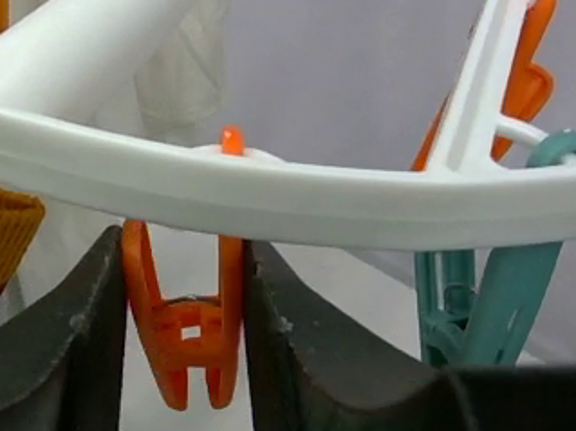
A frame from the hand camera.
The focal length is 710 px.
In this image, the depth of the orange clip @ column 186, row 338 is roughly 14.5 centimeters.
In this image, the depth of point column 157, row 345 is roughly 14.4 centimeters.
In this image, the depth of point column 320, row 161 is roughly 80.5 centimeters.
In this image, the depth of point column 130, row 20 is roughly 14.5 centimeters.
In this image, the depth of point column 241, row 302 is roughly 13.7 centimeters.
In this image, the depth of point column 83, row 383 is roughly 8.3 centimeters.
